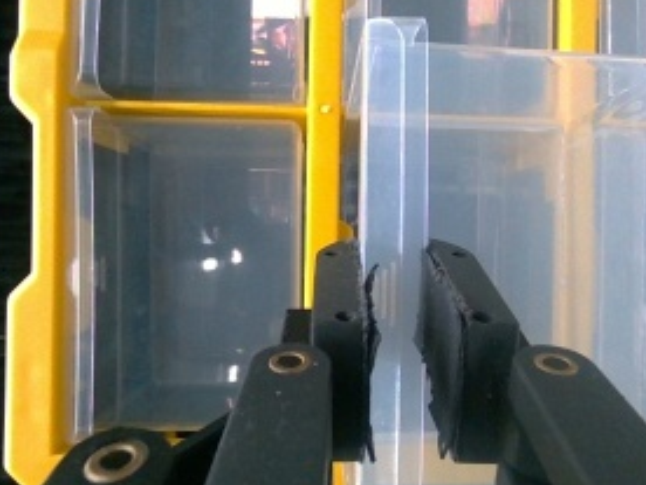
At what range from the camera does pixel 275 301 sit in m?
0.200

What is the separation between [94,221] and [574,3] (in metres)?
0.192

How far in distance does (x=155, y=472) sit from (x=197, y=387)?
151 millimetres

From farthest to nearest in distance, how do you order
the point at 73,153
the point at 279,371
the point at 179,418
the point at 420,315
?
the point at 179,418 → the point at 73,153 → the point at 420,315 → the point at 279,371

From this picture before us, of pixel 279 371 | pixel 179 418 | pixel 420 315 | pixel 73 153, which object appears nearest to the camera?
pixel 279 371

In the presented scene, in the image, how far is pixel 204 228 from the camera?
0.648ft

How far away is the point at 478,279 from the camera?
0.280 feet

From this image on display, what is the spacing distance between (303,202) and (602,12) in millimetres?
133

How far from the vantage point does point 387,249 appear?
0.303 ft

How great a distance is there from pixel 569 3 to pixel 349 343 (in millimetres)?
176

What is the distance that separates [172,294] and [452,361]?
144 mm

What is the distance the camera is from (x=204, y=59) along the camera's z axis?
0.191 metres

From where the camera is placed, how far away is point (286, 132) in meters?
0.190

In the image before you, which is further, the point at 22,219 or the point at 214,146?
the point at 22,219

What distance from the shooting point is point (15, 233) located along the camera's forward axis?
5.878 feet

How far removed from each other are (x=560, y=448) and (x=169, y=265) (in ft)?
0.547

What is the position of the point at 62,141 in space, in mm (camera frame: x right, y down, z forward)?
(-88, -34, 176)

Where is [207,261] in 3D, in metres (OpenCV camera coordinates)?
(-0.044, 0.007, 0.199)

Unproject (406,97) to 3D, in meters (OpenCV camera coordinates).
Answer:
(0.015, -0.026, 0.090)

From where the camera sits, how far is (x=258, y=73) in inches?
7.49

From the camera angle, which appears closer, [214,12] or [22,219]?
[214,12]

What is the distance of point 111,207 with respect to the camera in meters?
0.187
